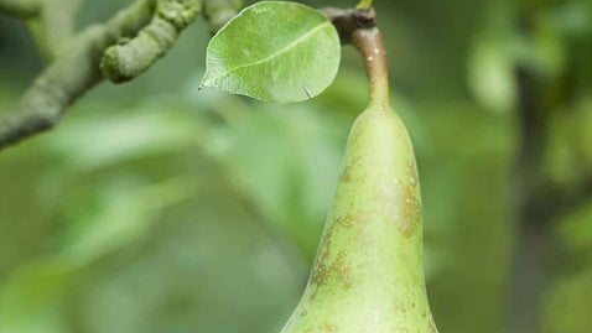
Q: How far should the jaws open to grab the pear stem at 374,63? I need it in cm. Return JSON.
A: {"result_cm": 0.5}
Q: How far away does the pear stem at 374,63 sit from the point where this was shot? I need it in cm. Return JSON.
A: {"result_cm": 36.9}
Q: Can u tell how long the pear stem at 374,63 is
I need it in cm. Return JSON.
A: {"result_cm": 1.8}
